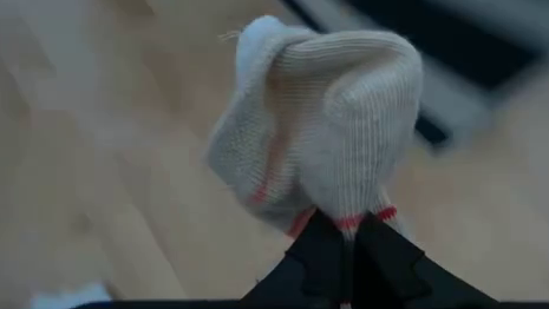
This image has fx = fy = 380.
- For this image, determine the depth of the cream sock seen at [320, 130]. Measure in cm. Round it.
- About 10 centimetres.
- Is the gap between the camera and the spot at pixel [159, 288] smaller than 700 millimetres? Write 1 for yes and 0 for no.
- 1
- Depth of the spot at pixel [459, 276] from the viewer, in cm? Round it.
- 32 centimetres, roughly.
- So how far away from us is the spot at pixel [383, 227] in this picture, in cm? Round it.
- 9 centimetres, roughly.
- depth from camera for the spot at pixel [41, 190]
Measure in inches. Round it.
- The camera is 16 inches from the spot at pixel [41, 190].
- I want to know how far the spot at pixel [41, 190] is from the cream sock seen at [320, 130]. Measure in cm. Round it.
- Best guess: 39 centimetres.
